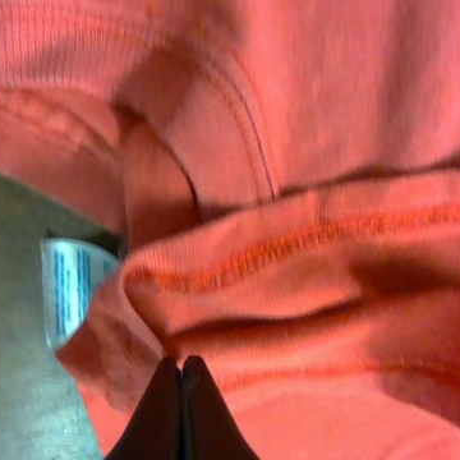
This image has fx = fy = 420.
Query: Say the move that gets the fingers lined up with the T-shirt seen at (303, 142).
a. right by 29 millimeters, then up by 47 millimeters
b. left by 29 millimeters, then down by 47 millimeters
c. left by 29 millimeters, then up by 47 millimeters
d. right by 29 millimeters, then down by 47 millimeters
Result: a. right by 29 millimeters, then up by 47 millimeters
Query: How far away does the T-shirt sit from the point where this was shot?
a. 100 millimeters
b. 217 millimeters
c. 46 millimeters
Result: a. 100 millimeters
